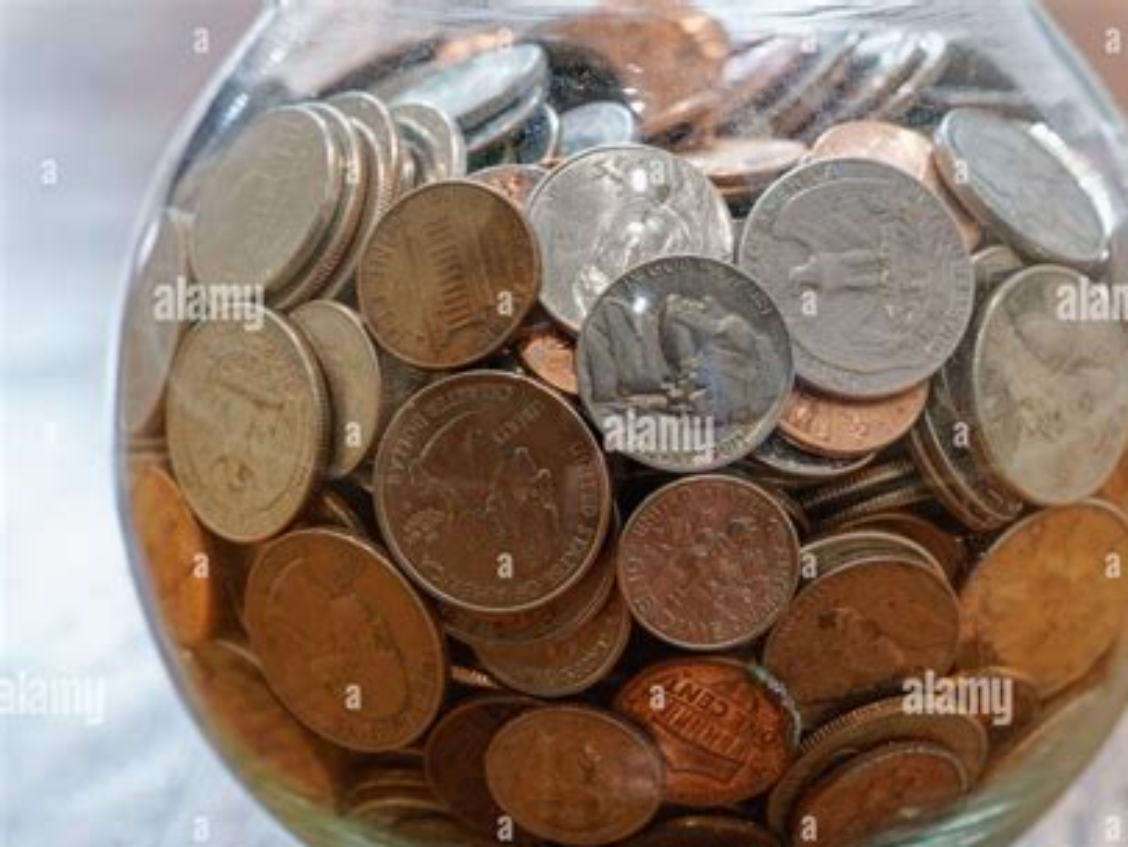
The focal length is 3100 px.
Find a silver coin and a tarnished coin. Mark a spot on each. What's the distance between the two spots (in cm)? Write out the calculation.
Silver coin: at (862, 273), depth ~ 31.0 cm
Tarnished coin: at (493, 492), depth ~ 30.7 cm
Gap in the image plane ~ 4.3 cm
Depth gap = 31.0 - 30.7 = 0.3 cm
Distance = sqrt(gap in the image plane**2 + depth gap**2) = sqrt(4.3**2 + 0.3**2) = 4.3 cm
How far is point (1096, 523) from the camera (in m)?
0.32
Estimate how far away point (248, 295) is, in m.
0.32
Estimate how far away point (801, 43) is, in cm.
32.6
